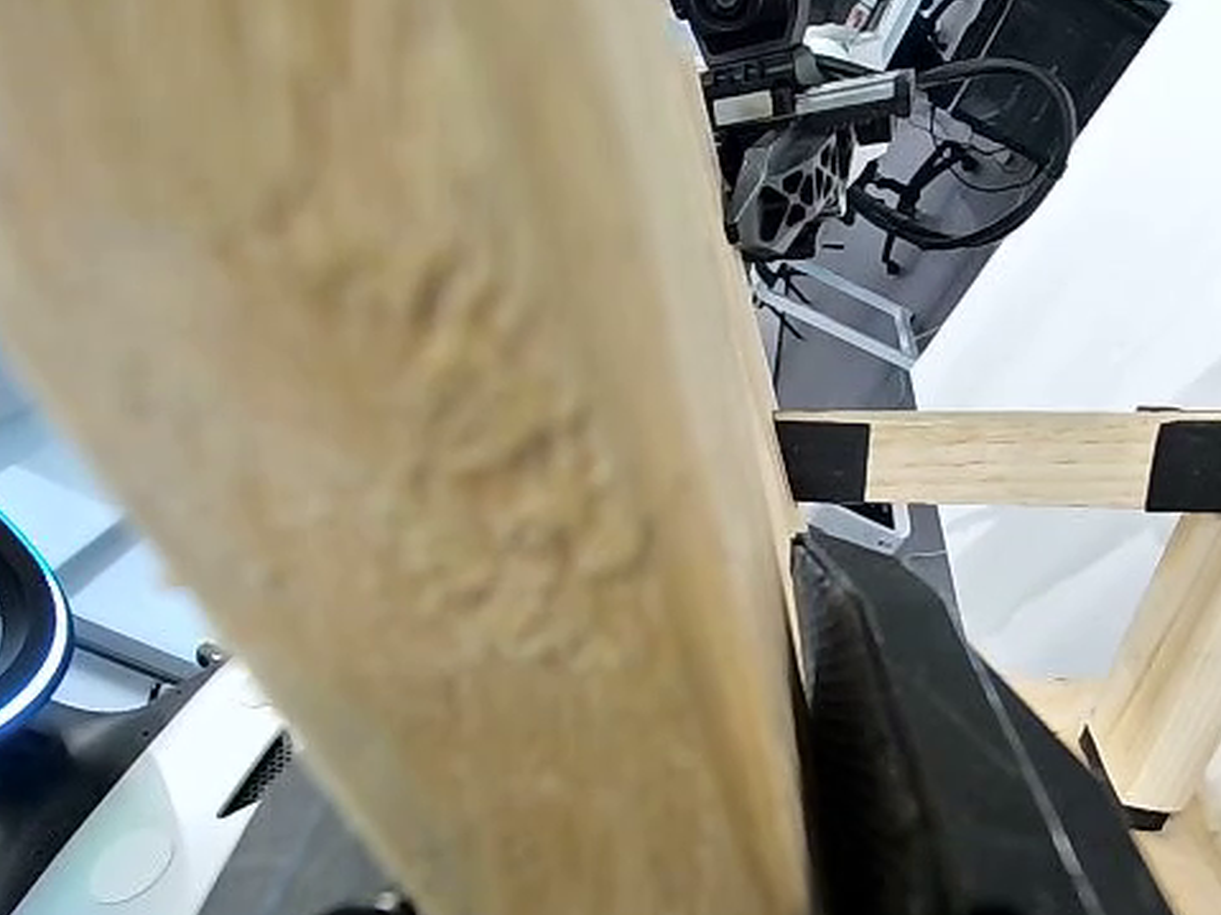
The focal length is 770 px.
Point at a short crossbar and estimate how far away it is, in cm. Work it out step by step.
Pixel: (1008, 462)
Endpoints: (1024, 412), (1026, 507)
Apparent size = √((1026 - 1024)² + (507 - 412)²) = 95 px
Actual size ≈ 2.8 cm
Distance = focal length × actual size / apparent size = 770 × 2.8 / 95 = 22.7 cm
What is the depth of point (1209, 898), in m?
0.230
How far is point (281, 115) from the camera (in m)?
0.042
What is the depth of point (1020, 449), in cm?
22.4
